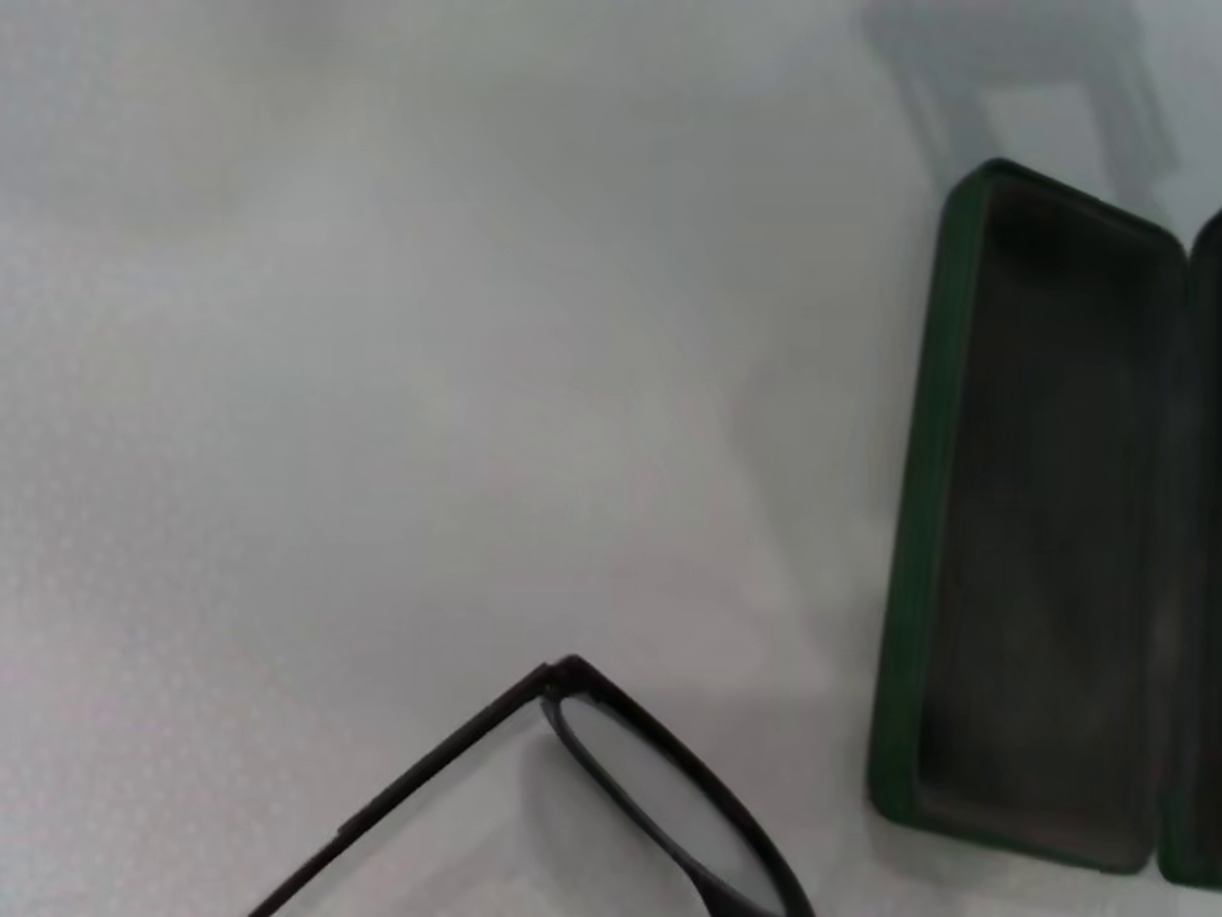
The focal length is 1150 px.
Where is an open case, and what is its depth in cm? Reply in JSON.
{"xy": [1041, 518], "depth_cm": 27.5}
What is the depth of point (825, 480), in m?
0.261
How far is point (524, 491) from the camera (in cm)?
23.3
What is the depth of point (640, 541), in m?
0.240
